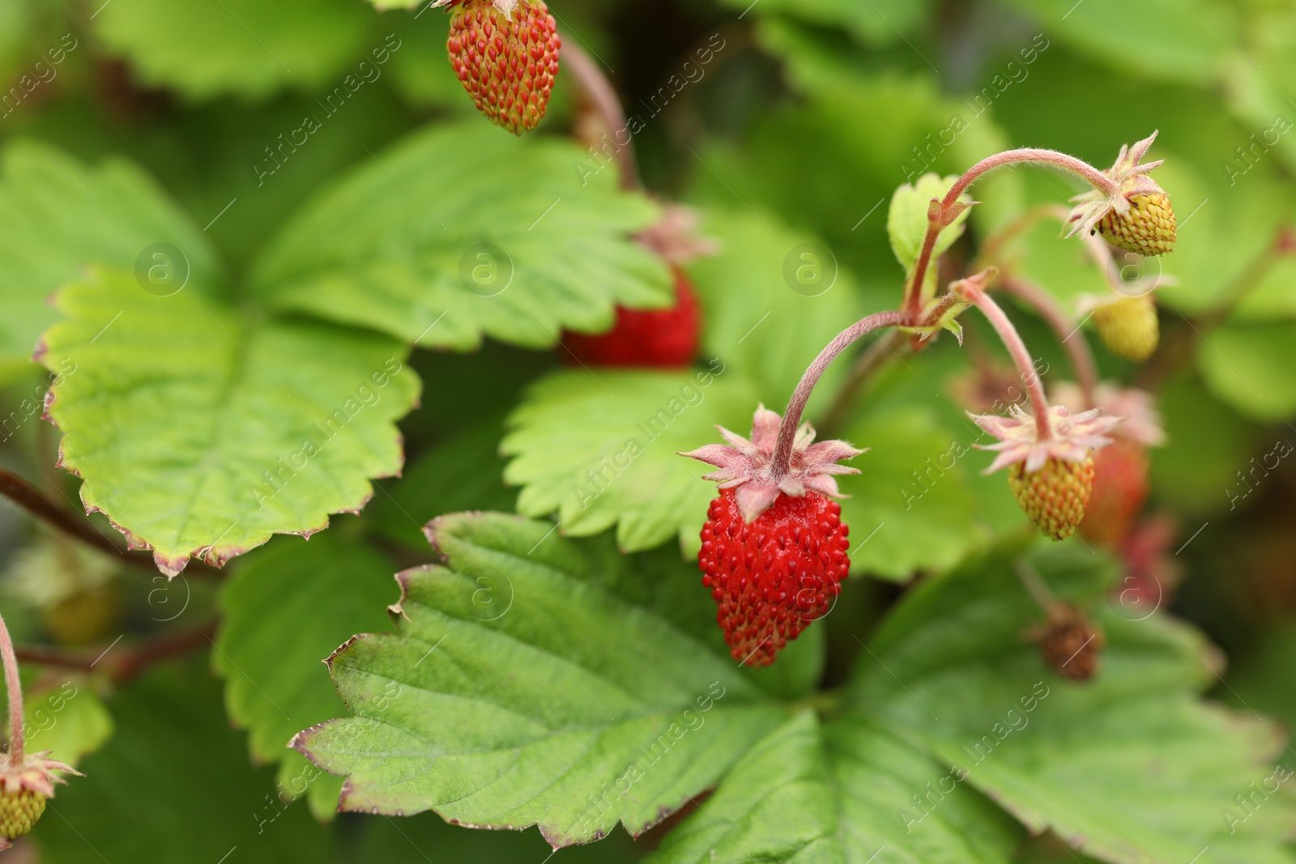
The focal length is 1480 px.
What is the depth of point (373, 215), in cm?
16.5
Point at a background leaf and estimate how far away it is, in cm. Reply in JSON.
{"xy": [535, 693], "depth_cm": 13.2}
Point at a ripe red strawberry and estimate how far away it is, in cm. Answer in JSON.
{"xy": [774, 538], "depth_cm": 12.1}
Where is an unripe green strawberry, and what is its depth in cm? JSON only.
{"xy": [1054, 494], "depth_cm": 12.0}
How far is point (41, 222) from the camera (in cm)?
16.8
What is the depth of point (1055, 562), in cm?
15.4
